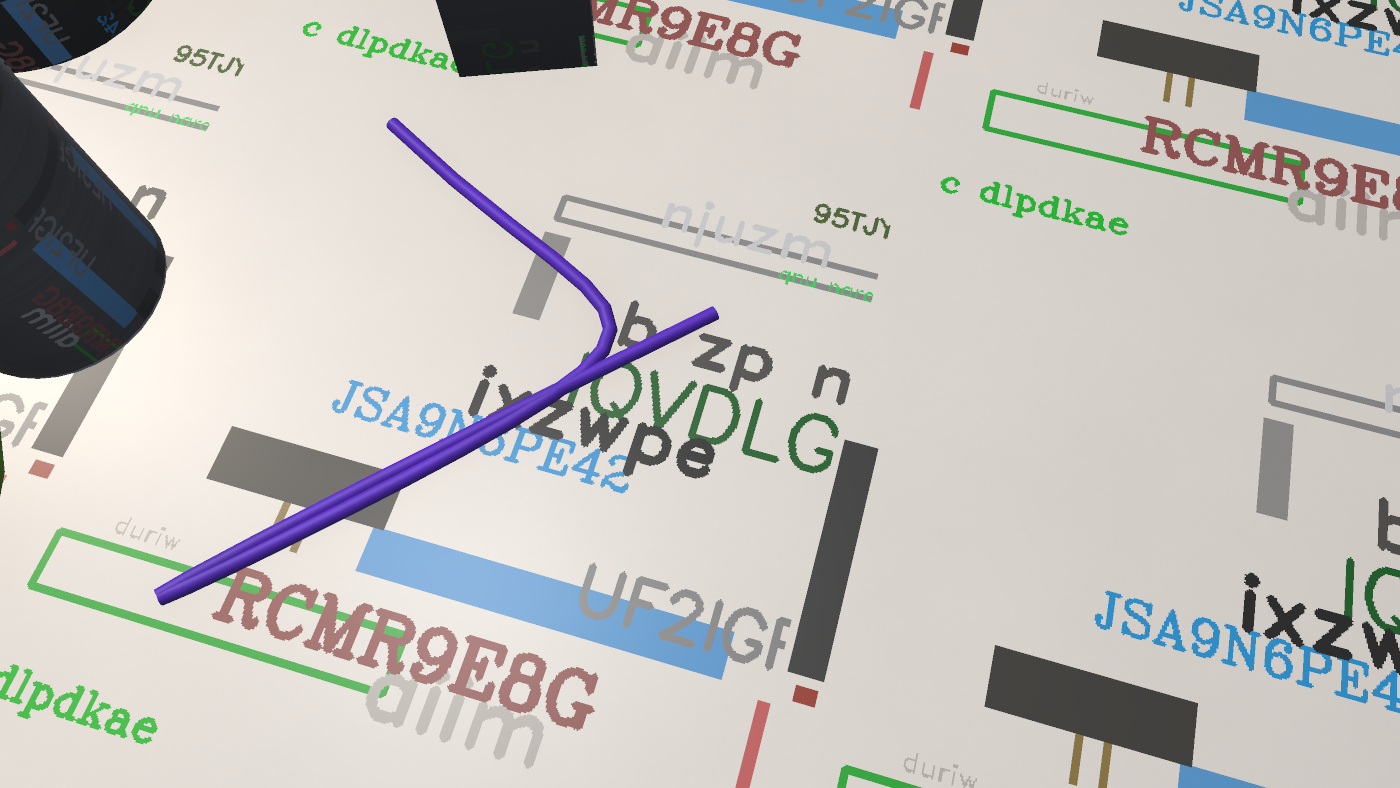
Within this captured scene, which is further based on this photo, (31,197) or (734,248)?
(734,248)

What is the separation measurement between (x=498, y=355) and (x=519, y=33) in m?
0.091

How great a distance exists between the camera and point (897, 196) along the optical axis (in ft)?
0.912

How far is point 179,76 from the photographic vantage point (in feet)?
0.954

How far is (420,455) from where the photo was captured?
244mm

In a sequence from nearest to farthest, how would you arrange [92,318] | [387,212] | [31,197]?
[31,197], [92,318], [387,212]

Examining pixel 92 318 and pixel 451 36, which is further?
pixel 451 36

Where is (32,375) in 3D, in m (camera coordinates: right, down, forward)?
(-0.164, -0.005, 0.248)

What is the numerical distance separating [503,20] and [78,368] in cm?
14.0

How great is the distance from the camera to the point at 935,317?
26.4 cm

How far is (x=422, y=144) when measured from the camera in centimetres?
27.8

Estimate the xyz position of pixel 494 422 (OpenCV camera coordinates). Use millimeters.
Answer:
(-50, 7, 248)

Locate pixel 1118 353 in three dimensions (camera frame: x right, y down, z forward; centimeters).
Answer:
(10.8, -1.0, 26.1)

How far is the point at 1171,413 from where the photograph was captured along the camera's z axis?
254 mm

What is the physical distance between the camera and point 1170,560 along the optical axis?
0.240 m

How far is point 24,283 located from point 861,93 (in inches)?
8.48

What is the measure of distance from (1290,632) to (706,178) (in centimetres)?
18.3

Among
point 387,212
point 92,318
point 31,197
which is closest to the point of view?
point 31,197

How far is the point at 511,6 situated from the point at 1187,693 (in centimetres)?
23.7

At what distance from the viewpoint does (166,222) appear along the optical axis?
27.2cm

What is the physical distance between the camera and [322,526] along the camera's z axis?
23.8 cm

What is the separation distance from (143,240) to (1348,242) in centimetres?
31.5
